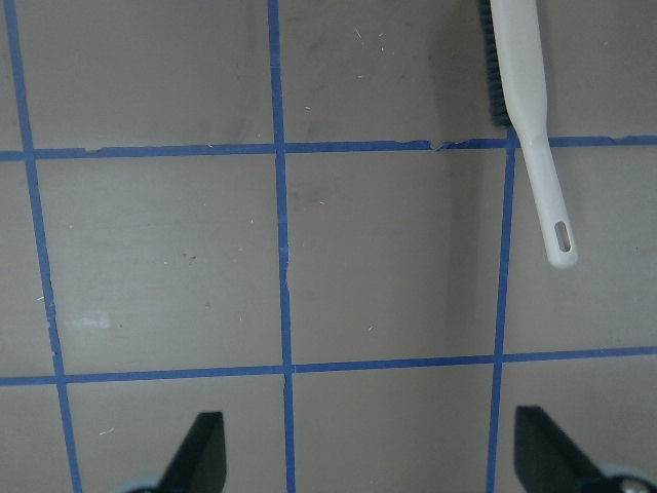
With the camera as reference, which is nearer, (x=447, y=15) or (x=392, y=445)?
(x=447, y=15)

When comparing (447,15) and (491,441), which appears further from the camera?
(491,441)

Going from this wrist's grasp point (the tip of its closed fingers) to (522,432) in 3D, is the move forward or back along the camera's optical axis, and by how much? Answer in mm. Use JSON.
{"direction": "back", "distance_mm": 20}

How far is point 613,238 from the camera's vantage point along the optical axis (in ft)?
1.70

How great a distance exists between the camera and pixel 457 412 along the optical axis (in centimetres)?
54.9

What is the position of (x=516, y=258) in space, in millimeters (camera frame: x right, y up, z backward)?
(202, -11, -514)

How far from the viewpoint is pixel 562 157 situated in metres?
0.49

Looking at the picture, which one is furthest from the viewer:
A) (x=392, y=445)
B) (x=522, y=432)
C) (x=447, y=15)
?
(x=392, y=445)

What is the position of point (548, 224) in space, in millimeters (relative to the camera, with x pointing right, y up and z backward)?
(195, 21, -426)

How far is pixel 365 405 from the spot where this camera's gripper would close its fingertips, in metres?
0.40

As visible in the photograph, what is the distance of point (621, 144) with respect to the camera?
49.5 centimetres

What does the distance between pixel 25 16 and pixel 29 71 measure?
48 mm

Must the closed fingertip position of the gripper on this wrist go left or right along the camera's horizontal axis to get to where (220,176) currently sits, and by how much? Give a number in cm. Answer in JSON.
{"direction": "left", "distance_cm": 12.2}

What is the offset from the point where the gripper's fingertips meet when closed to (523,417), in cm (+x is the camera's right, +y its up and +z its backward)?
(4.4, 0.8, 2.1)

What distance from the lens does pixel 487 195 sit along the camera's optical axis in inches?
19.61

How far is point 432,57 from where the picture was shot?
466 millimetres

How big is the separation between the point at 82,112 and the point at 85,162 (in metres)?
0.05

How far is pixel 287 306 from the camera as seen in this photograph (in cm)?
51.0

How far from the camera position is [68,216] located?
18.77 inches

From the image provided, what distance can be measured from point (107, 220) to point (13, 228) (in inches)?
3.67

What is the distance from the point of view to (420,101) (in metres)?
0.47

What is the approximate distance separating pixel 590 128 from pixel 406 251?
0.745 feet

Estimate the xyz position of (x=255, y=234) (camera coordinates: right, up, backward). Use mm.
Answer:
(-77, 14, -492)

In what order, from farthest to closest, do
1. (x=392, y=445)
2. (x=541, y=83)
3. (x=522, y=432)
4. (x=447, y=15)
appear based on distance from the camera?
(x=392, y=445) → (x=447, y=15) → (x=541, y=83) → (x=522, y=432)

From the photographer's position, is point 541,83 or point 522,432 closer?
point 522,432

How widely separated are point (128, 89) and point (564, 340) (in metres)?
0.53

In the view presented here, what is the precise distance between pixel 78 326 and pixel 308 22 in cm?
38.8
